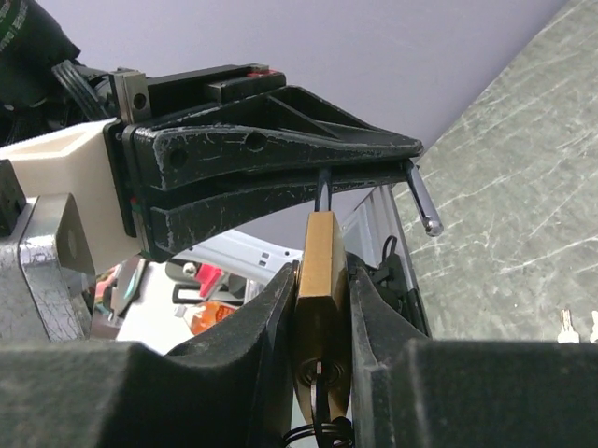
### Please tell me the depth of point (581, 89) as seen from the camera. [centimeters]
roughly 44.7 cm

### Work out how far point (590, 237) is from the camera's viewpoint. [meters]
roughly 0.365 m

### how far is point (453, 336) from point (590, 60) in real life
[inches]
roughly 14.8 in

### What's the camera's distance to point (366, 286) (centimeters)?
roughly 11.7 cm

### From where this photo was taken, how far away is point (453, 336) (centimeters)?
roughly 46.7 cm

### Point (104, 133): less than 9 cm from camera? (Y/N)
N

